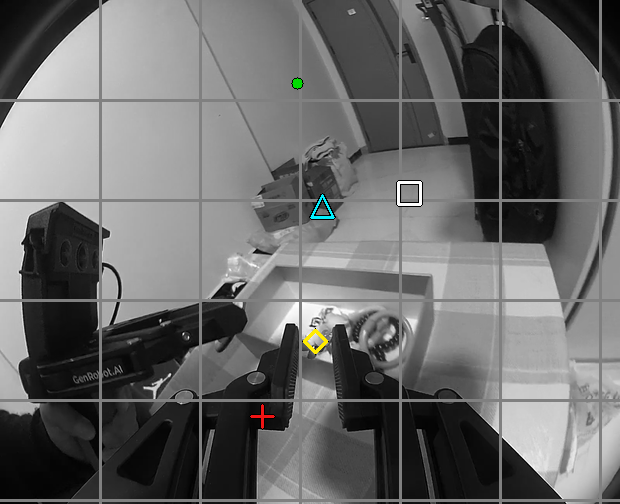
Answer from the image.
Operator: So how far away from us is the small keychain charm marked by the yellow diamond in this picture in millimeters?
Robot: The range from the camera to the small keychain charm marked by the yellow diamond is 118 millimetres.
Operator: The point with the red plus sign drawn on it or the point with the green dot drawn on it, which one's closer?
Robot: Comparing how far the point with the green dot drawn on it and the point with the red plus sign drawn on it are from the camera, the nearer is the point with the red plus sign drawn on it.
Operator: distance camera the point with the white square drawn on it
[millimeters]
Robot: The point with the white square drawn on it lies at roughly 1333 millimetres from the camera.
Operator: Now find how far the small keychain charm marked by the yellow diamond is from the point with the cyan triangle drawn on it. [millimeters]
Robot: The vector from the point with the cyan triangle drawn on it to the small keychain charm marked by the yellow diamond has a length of 1307 millimetres.
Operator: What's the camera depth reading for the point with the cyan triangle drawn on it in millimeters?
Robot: The camera sees the point with the cyan triangle drawn on it at a depth of 1361 millimetres.
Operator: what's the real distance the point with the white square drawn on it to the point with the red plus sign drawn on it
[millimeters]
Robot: The distance from the point with the white square drawn on it to the point with the red plus sign drawn on it is 1492 millimetres.
